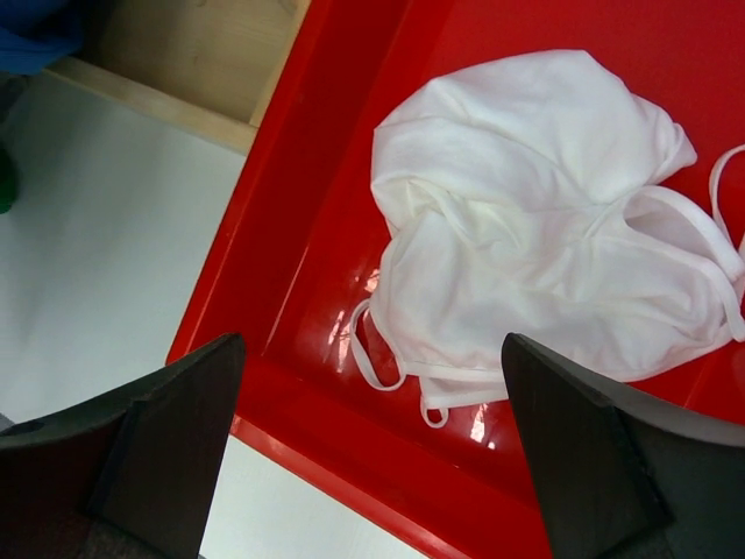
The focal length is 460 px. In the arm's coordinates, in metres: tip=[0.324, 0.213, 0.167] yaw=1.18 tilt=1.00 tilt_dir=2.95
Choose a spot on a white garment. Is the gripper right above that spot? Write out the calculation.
White garment: at (516, 165)
Where the gripper would land: (434, 337)
Offset right in the image ≈ 0.047 m
Offset up in the image ≈ 0.090 m
Image right, in the arm's axes = (cos(yaw), sin(yaw)) = (cos(1.18), sin(1.18)) = (0.381, 0.925)
Image up, in the arm's axes = (-sin(yaw), cos(yaw)) = (-0.925, 0.381)
Move = offset right * image right + offset up * image up = 0.047 * (0.381, 0.925) + 0.090 * (-0.925, 0.381) = (-0.065, 0.078) m
New position = tip + move = (0.324, 0.213) + (-0.065, 0.078) = (0.259, 0.291) m
Distance to move = sqrt((-0.065)^2 + 0.078^2) = 0.102 m
Lined up (within 0.02 m)? 0.102 >= 0.02, so no
